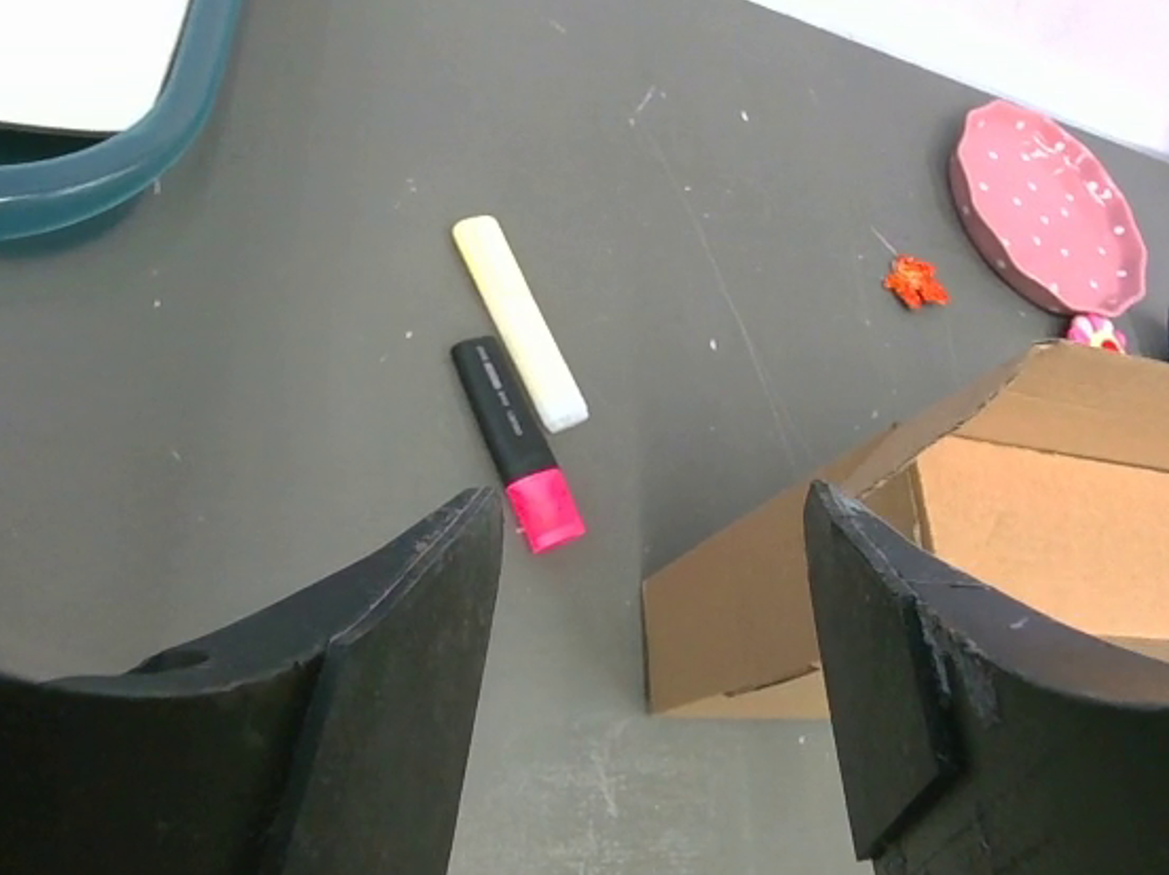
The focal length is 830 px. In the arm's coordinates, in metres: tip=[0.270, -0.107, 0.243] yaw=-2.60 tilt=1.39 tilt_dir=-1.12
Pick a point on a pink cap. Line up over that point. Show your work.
Pink cap: pixel (542, 501)
Spot straight below the gripper: (408, 689)
Gap right in the image ~ 0.044 m
Gap up in the image ~ 0.081 m
Image right, in the arm's axes = (cos(yaw), sin(yaw)) = (cos(-2.60), sin(-2.60)) = (-0.857, -0.516)
Image up, in the arm's axes = (-sin(yaw), cos(yaw)) = (0.516, -0.857)
Move = gap right * image right + gap up * image up = 0.044 * (-0.857, -0.516) + 0.081 * (0.516, -0.857) = (0.004, -0.092) m
Target = tip + move = (0.270, -0.107) + (0.004, -0.092) = (0.274, -0.199) m
Distance to move = sqrt(0.004**2 + (-0.092)**2) = 0.092 m
Lined up before moving (within 0.02 m)? 0.092 >= 0.02, so no
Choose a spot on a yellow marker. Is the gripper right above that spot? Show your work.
Yellow marker: pixel (480, 239)
Spot straight below the gripper: (408, 689)
Gap right in the image ~ 0.001 m
Gap up in the image ~ 0.208 m
Image right, in the arm's axes = (cos(yaw), sin(yaw)) = (cos(-2.60), sin(-2.60)) = (-0.857, -0.516)
Image up, in the arm's axes = (-sin(yaw), cos(yaw)) = (0.516, -0.857)
Move = gap right * image right + gap up * image up = 0.001 * (-0.857, -0.516) + 0.208 * (0.516, -0.857) = (0.106, -0.179) m
Target = tip + move = (0.270, -0.107) + (0.106, -0.179) = (0.376, -0.286) m
Distance to move = sqrt(0.106**2 + (-0.179)**2) = 0.208 m
Lined up (within 0.02 m)? 0.208 >= 0.02, so no
